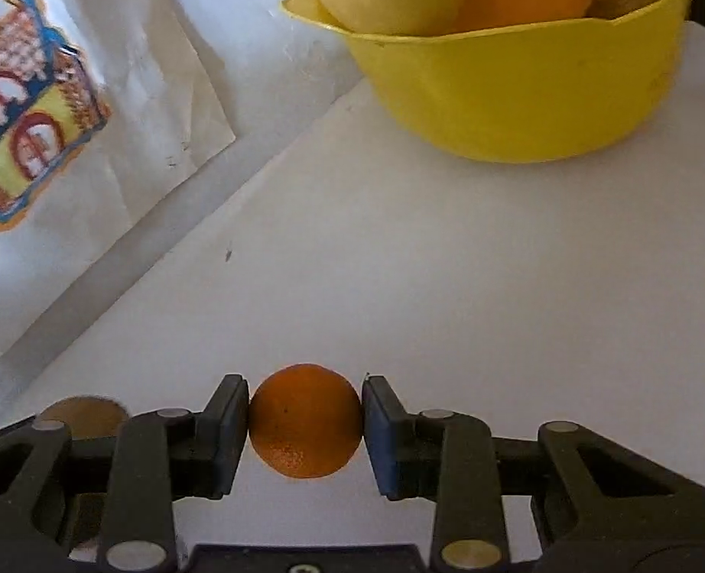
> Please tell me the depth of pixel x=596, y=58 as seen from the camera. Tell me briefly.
Looks like 18.9 cm.
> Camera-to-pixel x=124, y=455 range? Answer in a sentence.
It's about 7.8 cm away.
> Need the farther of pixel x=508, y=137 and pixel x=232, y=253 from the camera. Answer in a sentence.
It's pixel x=232, y=253.
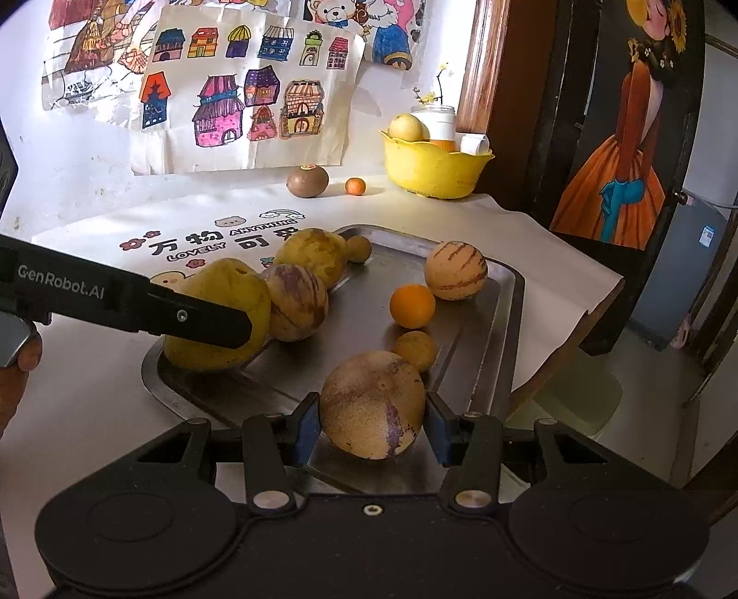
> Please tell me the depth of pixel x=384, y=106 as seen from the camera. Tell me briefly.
Looks like 57.6 cm.
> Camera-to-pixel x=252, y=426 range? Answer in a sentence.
It's about 8.5 cm away.
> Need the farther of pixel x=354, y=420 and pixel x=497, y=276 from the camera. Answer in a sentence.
It's pixel x=497, y=276.
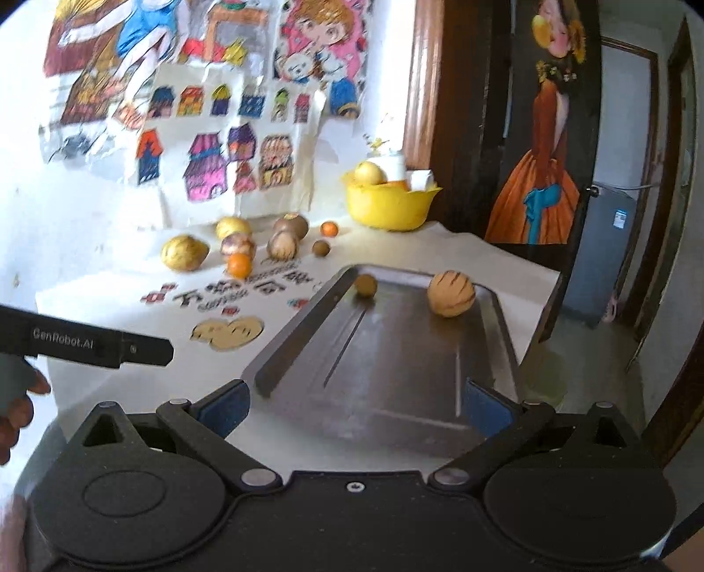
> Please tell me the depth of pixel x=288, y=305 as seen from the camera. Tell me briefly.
Looks like 35.6 cm.
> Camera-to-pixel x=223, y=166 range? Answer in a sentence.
It's about 47.3 cm away.
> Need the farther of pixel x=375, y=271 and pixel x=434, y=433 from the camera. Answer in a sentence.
It's pixel x=375, y=271.
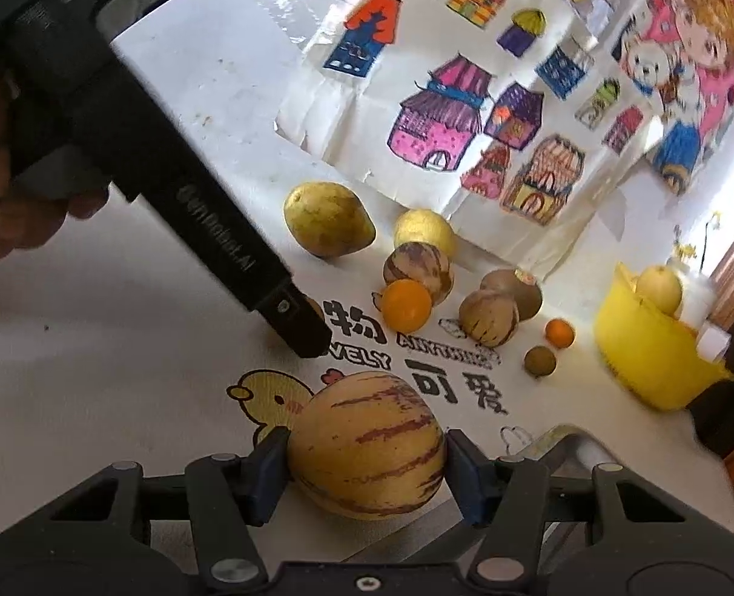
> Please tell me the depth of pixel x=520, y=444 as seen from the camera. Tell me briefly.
Looks like 25.8 cm.
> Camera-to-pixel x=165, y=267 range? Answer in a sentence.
It's about 22.2 cm away.
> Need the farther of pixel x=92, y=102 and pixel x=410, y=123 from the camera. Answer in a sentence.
It's pixel x=410, y=123.
